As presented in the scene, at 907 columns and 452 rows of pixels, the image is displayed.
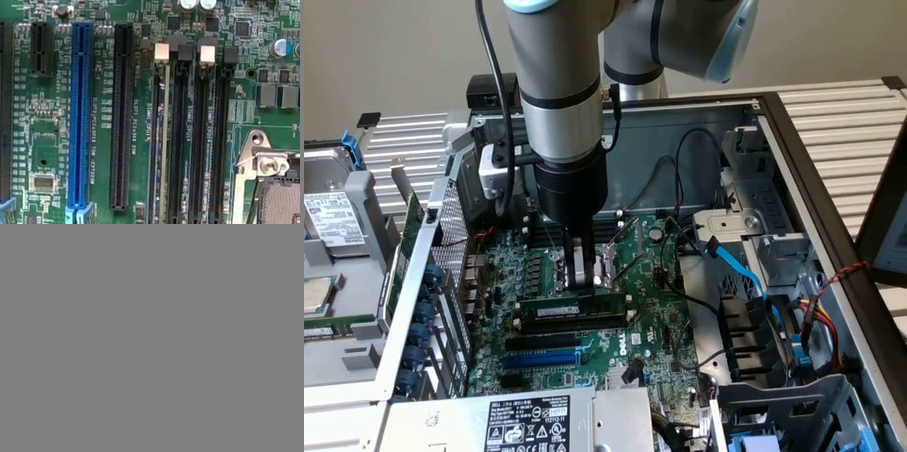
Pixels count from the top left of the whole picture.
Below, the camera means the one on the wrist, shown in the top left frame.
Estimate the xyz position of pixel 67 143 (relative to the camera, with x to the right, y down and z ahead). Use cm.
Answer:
(-4.2, 1.6, 19.1)

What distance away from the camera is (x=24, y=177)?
7.54 inches

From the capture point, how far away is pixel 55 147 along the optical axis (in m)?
0.191

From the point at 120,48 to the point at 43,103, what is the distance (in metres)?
0.049

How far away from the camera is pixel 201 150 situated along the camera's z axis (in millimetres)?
191

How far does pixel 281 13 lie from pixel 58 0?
11.0 centimetres

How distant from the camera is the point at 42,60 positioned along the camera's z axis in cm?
18.0

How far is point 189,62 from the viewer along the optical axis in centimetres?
17.2

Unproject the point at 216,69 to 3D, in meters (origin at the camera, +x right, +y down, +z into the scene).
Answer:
(0.032, -0.021, 0.188)

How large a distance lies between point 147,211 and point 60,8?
0.363ft

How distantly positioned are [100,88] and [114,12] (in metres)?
0.038

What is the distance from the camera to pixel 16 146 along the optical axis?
19.1 centimetres

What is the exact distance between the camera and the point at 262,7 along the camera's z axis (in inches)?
7.44

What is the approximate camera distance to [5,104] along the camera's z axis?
0.187 metres

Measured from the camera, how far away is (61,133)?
191mm

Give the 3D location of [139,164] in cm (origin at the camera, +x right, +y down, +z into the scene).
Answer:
(-0.6, 2.7, 19.2)

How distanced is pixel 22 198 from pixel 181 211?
82mm

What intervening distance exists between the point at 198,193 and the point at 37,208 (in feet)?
0.273
